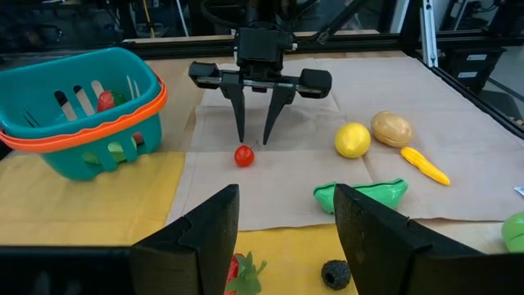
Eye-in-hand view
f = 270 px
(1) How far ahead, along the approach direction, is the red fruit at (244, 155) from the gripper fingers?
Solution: ~205 millimetres
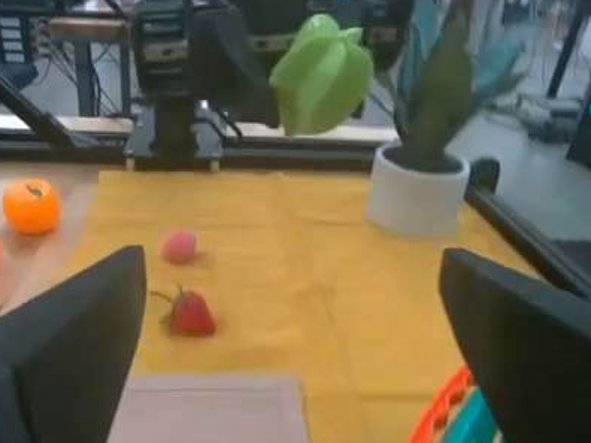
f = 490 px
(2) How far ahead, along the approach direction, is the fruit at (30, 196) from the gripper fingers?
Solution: ~332 millimetres
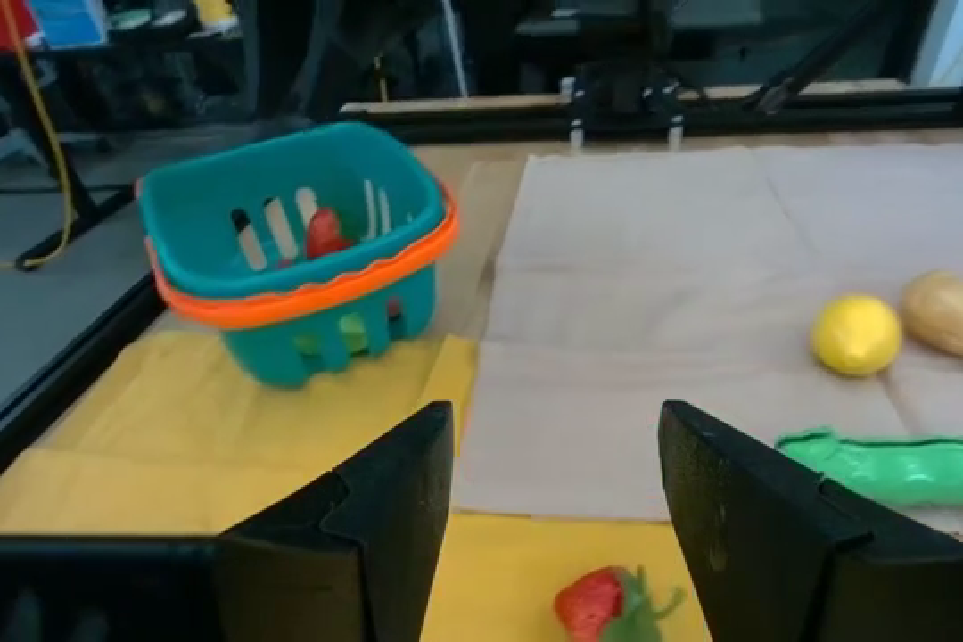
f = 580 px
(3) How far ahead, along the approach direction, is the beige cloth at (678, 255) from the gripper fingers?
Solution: ~336 millimetres
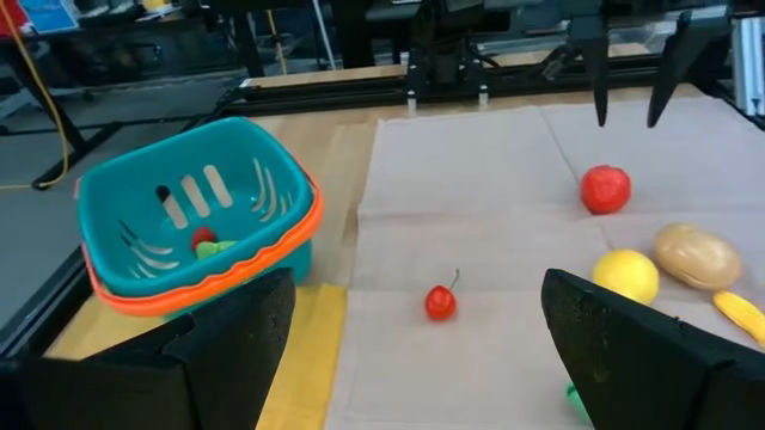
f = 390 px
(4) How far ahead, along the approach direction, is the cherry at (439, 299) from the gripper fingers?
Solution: ~160 millimetres
